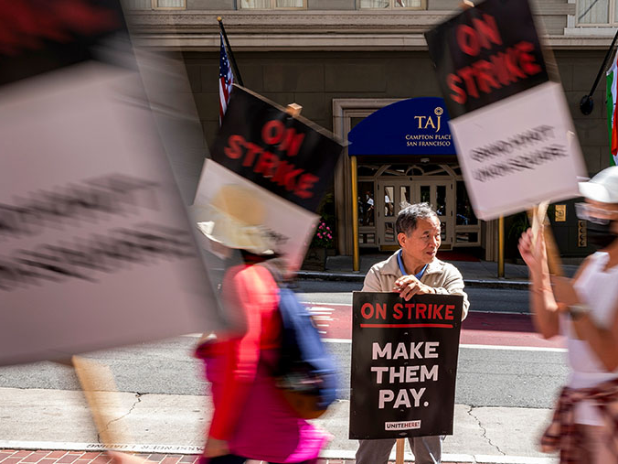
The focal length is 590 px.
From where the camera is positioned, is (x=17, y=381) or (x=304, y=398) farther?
(x=17, y=381)

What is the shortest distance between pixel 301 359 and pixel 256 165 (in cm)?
80

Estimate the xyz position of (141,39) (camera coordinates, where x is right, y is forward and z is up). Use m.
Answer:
(-0.33, 1.15, 0.37)

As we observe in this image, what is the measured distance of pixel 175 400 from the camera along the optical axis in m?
5.51

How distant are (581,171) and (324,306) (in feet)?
26.5

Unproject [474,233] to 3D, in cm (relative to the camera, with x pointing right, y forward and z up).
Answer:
(506, 1818, -6)

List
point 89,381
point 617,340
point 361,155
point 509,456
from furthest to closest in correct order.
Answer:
point 361,155 > point 509,456 > point 617,340 > point 89,381

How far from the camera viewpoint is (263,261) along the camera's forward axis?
7.61ft

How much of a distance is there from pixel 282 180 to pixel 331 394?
0.87 metres

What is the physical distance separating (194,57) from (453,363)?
15.1 metres

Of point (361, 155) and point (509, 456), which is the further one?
point (361, 155)

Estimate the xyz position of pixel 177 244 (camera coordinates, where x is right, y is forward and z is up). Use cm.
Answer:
(-27, 120, -3)

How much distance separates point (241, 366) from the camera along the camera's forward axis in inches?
82.9

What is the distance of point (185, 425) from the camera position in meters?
4.85

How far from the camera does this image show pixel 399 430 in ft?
10.7

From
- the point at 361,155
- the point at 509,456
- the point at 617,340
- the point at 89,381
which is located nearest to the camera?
the point at 89,381

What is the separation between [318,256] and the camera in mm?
15186

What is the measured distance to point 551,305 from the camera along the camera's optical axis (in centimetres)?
251

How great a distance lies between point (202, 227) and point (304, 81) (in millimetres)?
14777

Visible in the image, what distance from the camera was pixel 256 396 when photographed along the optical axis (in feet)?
7.51

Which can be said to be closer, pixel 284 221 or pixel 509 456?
pixel 284 221

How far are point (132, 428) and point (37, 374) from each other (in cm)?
199

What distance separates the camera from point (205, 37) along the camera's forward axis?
53.5 feet
